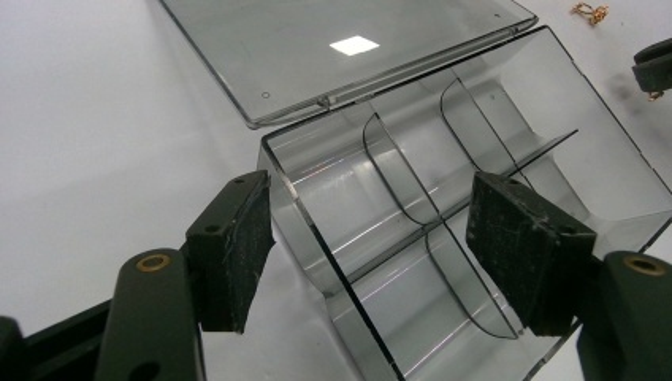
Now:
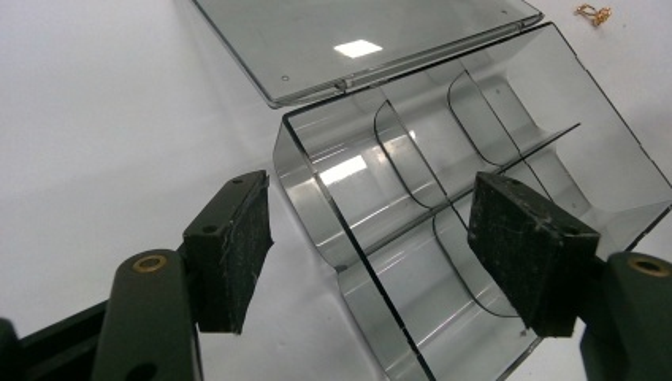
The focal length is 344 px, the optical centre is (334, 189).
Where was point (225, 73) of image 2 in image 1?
[207, 89]
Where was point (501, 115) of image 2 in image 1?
[496, 121]
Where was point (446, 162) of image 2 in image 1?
[439, 174]
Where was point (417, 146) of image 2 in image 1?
[407, 161]
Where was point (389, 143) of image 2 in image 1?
[379, 157]
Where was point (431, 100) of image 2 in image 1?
[423, 109]
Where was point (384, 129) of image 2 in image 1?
[374, 142]
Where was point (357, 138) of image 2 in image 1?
[346, 153]
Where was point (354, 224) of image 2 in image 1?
[344, 244]
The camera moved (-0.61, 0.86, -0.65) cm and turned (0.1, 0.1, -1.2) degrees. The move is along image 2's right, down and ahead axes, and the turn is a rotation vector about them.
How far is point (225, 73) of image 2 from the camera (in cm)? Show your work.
Same point in image 1: (207, 89)
Lens distortion: small
Without the rotation = (207, 89) rotated by (-0.1, -0.1, 1.2) degrees = (208, 87)
Disparity in x = 208 - 225 = -17 px
Pixels from centre = 208 - 334 = -126 px
Depth = (focal length * move right - pixels from centre * move ahead) / disparity = (344 * (-0.61) - (-126) * (-0.65)) / (-17) = (-209.84 - 81.9) / (-17) = -291.74 / (-17) = 17.2 cm
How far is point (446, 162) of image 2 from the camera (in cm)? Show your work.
Same point in image 1: (439, 174)
Lens distortion: small
Without the rotation = (439, 174) rotated by (-0.1, -0.1, 1.2) degrees = (439, 177)
Disparity in y = 177 - 162 = 15 px
Pixels from centre = 177 - 189 = -12 px
Depth = (focal length * move down - pixels from centre * move ahead) / disparity = (344 * 0.86 - (-12) * (-0.65)) / 15 = (295.84 - 7.8) / 15 = 288.04 / 15 = 19.2 cm
